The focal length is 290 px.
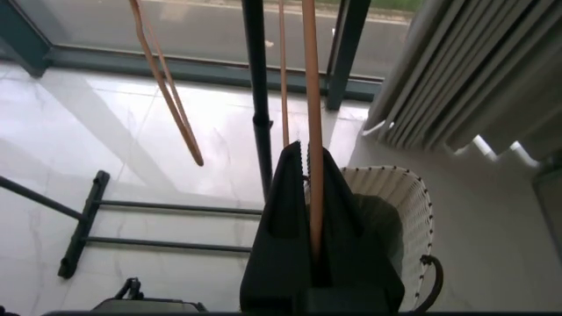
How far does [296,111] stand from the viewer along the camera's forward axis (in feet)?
4.506

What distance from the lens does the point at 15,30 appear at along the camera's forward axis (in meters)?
1.301

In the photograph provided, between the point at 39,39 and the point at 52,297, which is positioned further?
the point at 39,39

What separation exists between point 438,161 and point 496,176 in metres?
0.250

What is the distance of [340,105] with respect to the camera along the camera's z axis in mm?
1402

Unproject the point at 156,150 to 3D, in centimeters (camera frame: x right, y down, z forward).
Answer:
(-54.2, -2.8, 126.4)

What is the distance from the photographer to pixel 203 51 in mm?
1384

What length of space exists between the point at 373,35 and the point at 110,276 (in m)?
1.376

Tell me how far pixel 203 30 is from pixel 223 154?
567 mm

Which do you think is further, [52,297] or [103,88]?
[103,88]

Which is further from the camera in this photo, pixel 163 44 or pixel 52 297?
pixel 163 44

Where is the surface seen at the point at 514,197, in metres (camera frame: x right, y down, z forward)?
(0.993, 0.174, 1.181)

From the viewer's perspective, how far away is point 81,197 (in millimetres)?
1153

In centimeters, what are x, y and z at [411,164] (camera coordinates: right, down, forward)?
(58.7, 3.4, 125.2)

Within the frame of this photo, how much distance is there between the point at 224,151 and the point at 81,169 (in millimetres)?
615

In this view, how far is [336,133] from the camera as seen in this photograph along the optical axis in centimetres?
132.7

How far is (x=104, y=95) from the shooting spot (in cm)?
139.5

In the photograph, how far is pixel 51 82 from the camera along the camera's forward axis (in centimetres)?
142.6

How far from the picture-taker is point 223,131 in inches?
51.85

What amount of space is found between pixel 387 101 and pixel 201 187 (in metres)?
0.831

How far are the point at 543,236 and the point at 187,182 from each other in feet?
4.757
